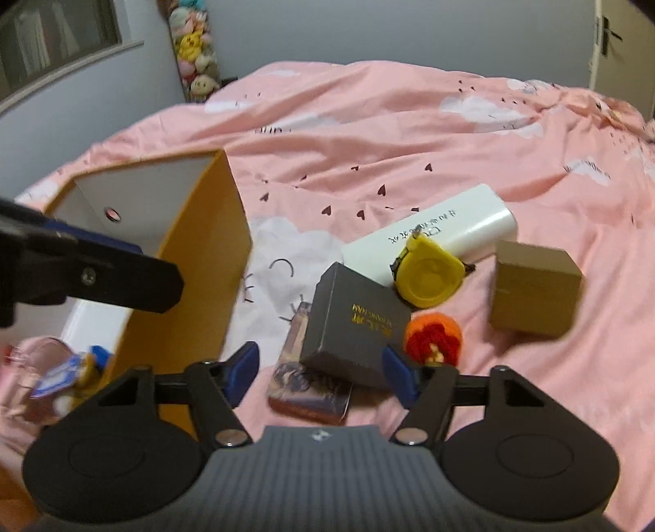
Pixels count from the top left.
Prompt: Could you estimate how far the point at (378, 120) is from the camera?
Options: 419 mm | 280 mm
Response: 419 mm

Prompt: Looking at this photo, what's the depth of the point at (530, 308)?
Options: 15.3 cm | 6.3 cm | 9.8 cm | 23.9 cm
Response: 15.3 cm

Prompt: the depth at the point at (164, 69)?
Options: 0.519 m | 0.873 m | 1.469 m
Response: 1.469 m

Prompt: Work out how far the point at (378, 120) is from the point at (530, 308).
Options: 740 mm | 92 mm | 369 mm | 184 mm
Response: 369 mm

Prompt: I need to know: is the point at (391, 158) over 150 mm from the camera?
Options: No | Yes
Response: Yes

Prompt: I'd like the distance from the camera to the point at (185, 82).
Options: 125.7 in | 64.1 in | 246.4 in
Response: 64.1 in

